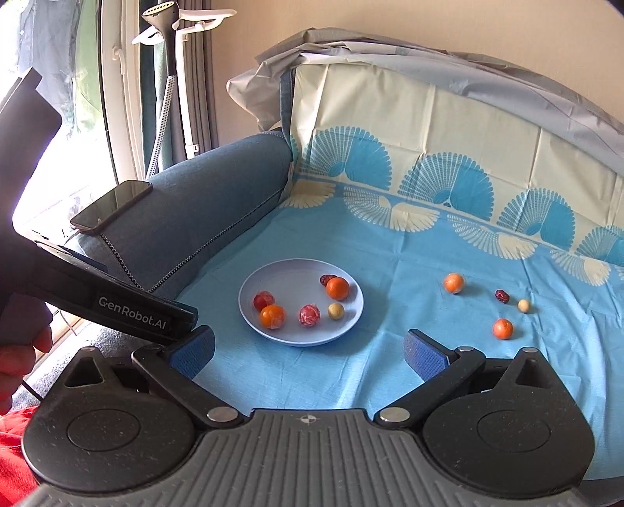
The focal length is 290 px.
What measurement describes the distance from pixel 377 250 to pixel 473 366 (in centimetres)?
54.3

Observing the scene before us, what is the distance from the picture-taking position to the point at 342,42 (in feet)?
2.159

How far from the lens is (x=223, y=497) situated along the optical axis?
3.4 centimetres

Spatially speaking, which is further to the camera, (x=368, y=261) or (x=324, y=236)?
(x=324, y=236)

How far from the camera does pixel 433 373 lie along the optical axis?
9.9cm

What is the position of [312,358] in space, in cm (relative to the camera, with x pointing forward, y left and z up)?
(39.0, -0.3, -13.3)

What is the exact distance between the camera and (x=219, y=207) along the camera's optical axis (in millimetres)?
559

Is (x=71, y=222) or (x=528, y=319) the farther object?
(x=528, y=319)

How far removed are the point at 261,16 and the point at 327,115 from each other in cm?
54.0

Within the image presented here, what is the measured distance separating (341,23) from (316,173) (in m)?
0.539

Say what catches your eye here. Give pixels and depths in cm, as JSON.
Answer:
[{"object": "pale blue plate", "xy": [273, 280], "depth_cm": 50.5}]

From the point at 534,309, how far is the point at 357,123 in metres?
0.630

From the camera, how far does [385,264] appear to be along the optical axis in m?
0.572

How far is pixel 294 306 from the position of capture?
0.462m

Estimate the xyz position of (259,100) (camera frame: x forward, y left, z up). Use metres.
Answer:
(0.803, 0.156, 0.499)

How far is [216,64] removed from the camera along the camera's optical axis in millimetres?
947

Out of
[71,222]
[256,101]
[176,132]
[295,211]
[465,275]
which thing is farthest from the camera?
[176,132]

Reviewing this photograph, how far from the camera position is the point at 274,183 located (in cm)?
74.6
